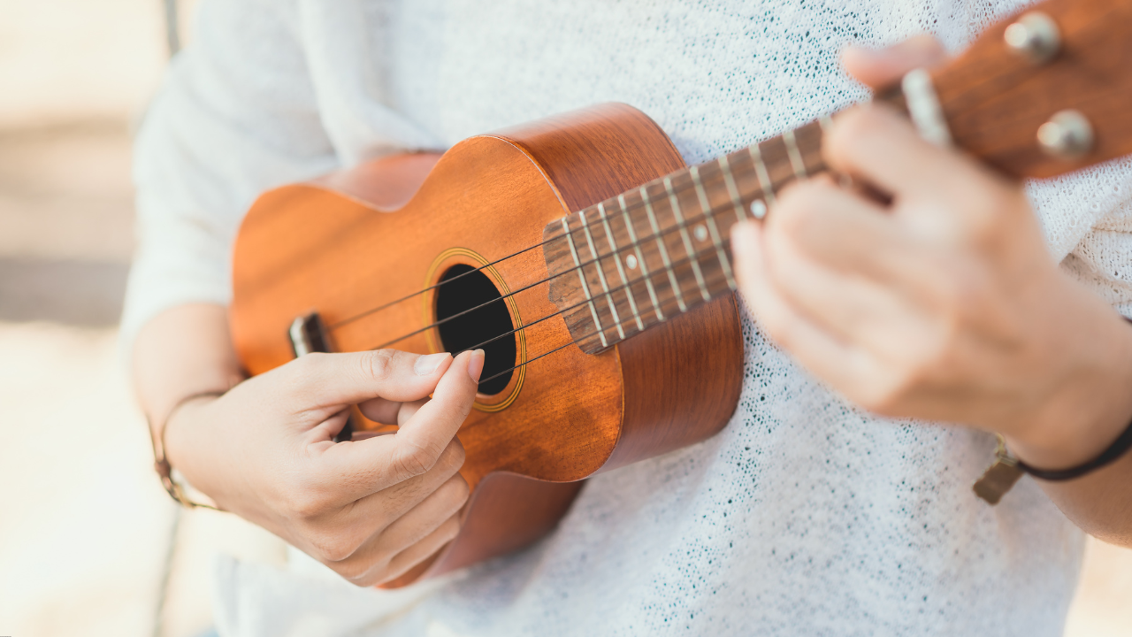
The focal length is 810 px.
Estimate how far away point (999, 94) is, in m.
0.242
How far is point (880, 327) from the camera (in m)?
0.239
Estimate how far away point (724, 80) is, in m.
0.390
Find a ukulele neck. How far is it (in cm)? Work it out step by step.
Position in the image: (666, 238)
Opposite edges: (559, 309), (829, 120)
Size in pixels = sqrt((829 - 559)**2 + (309 - 120)**2) = 330 px
Actual size ~ 12.5 cm
Distance = focal length * actual size / size in pixels = 810 * 12.5 / 330 = 30.7 cm
